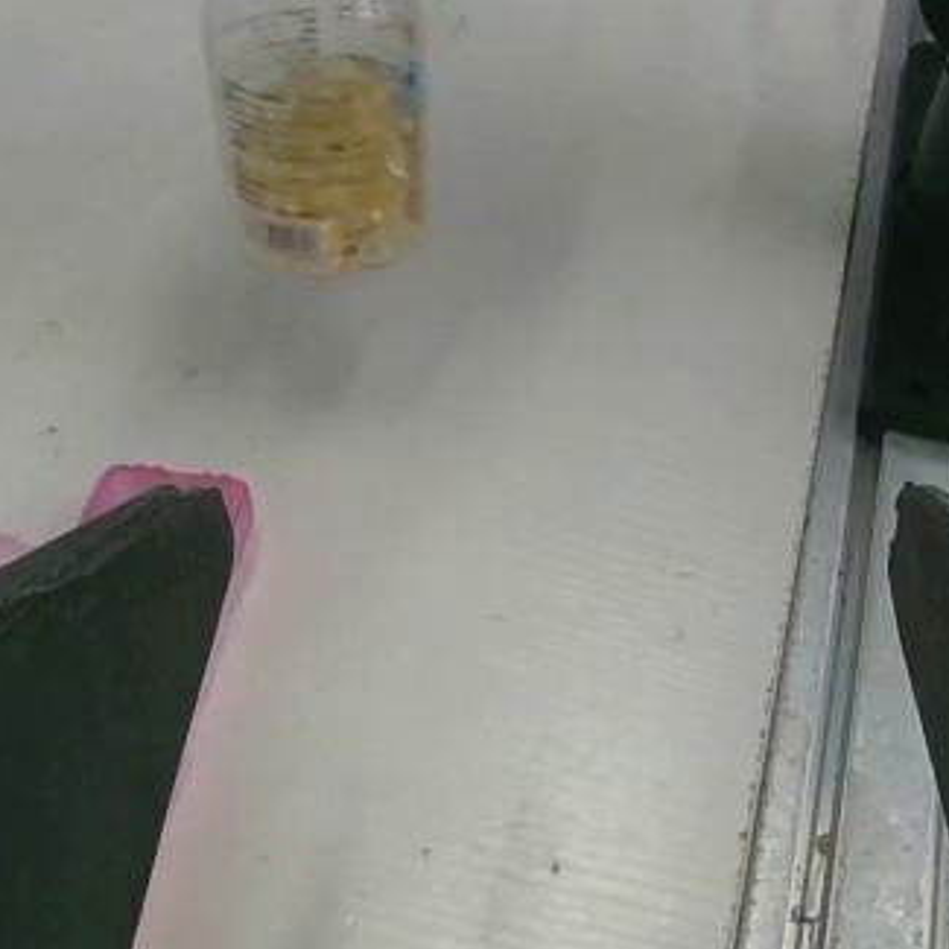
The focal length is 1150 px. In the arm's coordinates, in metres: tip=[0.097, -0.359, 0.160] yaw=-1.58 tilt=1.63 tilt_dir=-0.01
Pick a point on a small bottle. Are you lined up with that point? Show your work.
Small bottle: pixel (319, 86)
Spot straight below the gripper: (530, 891)
Offset right in the image ≈ -0.051 m
Offset up in the image ≈ 0.126 m
Image right, in the arm's axes = (cos(yaw), sin(yaw)) = (cos(-1.58), sin(-1.58)) = (-0.009, -1.000)
Image up, in the arm's axes = (-sin(yaw), cos(yaw)) = (1.000, -0.009)
Move = offset right × image right + offset up × image up = -0.051 × (-0.009, -1.000) + 0.126 × (1.000, -0.009) = (0.126, 0.050) m
Goal = tip + move = (0.097, -0.359) + (0.126, 0.050) = (0.223, -0.309) m
Length of the move = √(0.126² + 0.050²) = 0.136 m
Lined up (within 0.02 m)? 0.136 ≥ 0.02, so no
